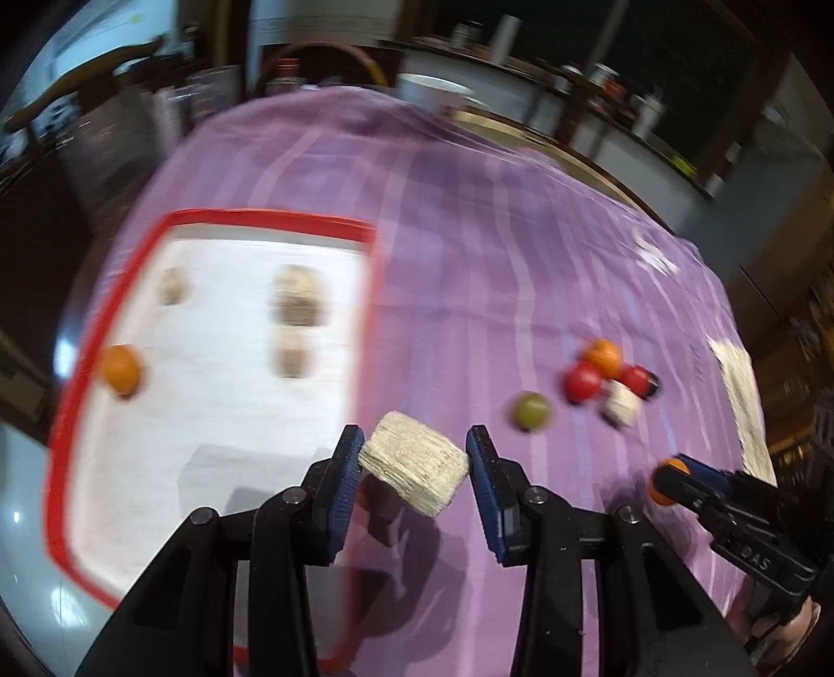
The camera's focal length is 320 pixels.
the pale block aperture needed ... 3.5cm
the red-rimmed tray at x=208, y=219 ↔ the pale block at x=415, y=468 distance ... 26.6cm
